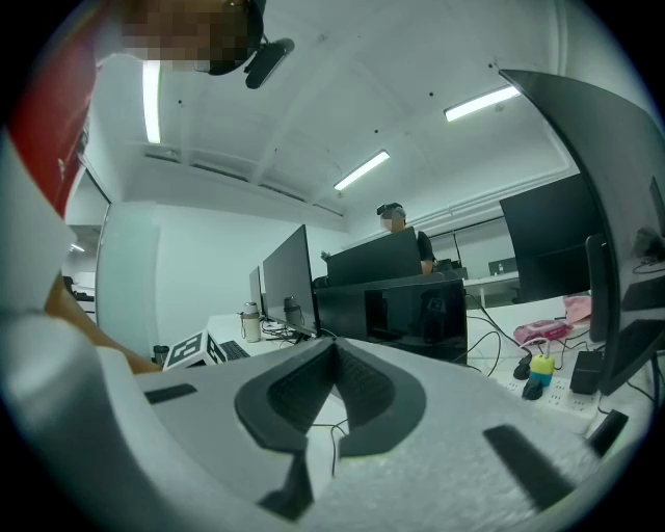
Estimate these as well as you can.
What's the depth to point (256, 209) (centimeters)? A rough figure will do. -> The depth is 319 centimeters.
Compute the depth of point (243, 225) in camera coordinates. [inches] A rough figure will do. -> Its depth is about 116 inches.
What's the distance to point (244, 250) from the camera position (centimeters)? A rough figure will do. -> Maybe 285 centimeters.
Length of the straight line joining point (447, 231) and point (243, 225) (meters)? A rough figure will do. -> Looks like 4.06 meters.
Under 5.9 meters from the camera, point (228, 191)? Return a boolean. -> True
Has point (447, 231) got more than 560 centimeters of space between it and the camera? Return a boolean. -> False
